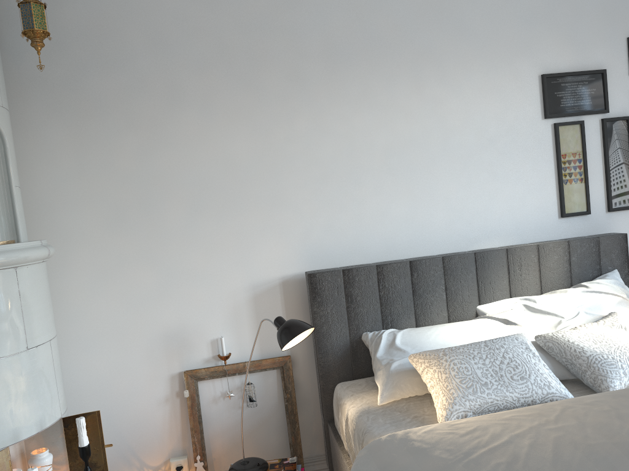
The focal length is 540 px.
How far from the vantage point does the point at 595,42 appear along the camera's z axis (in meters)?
2.90

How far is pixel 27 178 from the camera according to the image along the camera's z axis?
8.29 feet

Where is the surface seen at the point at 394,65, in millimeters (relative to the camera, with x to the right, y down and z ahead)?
(402, -908, 2750)

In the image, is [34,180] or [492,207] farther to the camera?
[492,207]

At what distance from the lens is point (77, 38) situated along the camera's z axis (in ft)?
8.29

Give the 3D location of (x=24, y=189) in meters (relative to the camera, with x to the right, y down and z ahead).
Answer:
(-1.34, -0.26, 2.53)

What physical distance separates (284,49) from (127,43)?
2.42 ft

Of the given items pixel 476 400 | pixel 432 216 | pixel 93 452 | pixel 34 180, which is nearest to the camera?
pixel 476 400

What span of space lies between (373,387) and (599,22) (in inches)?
89.1

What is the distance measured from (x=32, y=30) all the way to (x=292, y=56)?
1.14 m

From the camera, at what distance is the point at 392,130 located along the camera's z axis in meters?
2.77

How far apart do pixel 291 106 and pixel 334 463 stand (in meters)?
1.74

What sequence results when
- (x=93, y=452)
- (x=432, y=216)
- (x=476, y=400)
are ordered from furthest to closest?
(x=432, y=216)
(x=93, y=452)
(x=476, y=400)

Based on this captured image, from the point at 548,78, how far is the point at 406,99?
0.78 metres

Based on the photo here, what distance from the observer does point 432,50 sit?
2.77 m

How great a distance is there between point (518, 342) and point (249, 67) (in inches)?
69.0

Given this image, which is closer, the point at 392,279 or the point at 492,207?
the point at 392,279

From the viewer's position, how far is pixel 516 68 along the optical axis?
284cm

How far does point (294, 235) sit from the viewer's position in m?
2.72

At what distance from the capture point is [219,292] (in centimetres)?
269

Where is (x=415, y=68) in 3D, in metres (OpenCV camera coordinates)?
(0.51, -0.90, 2.77)

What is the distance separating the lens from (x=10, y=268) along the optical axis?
6.48 feet

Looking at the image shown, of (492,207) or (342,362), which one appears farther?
(492,207)
